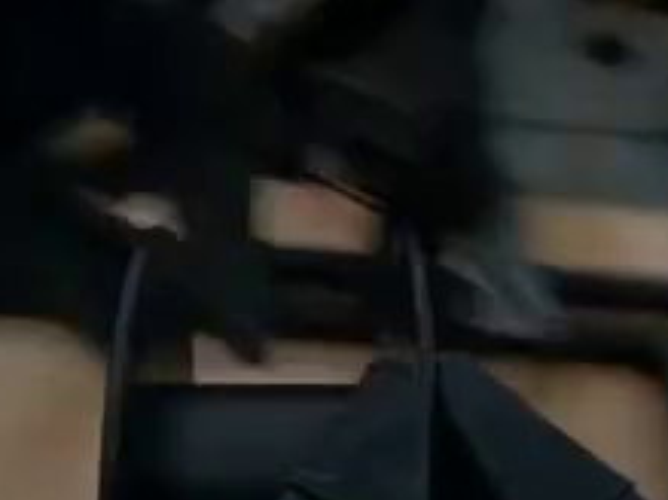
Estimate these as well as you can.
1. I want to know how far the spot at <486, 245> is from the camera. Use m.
0.620 meters
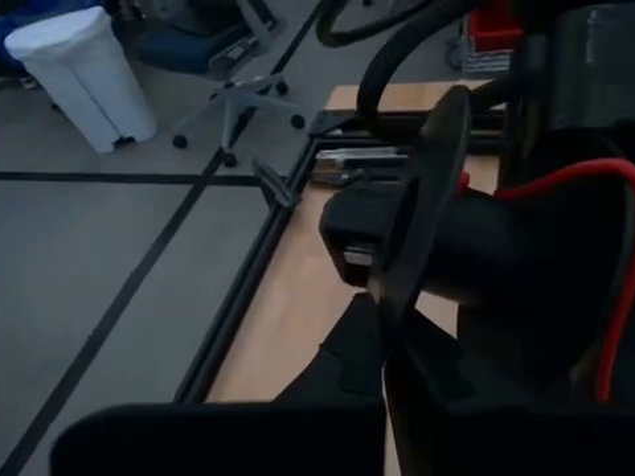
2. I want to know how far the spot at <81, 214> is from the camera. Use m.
2.018 meters
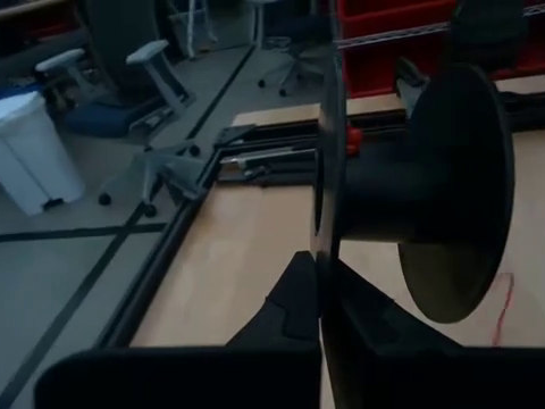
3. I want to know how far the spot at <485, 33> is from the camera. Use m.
0.405 meters
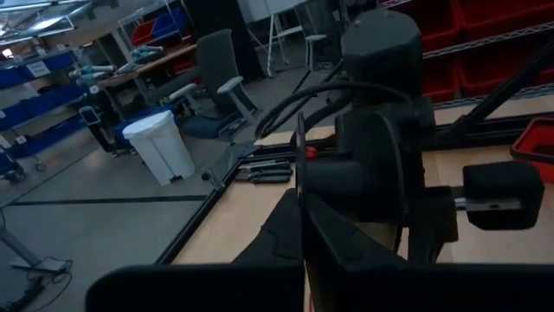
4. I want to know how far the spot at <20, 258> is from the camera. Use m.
2.310 meters
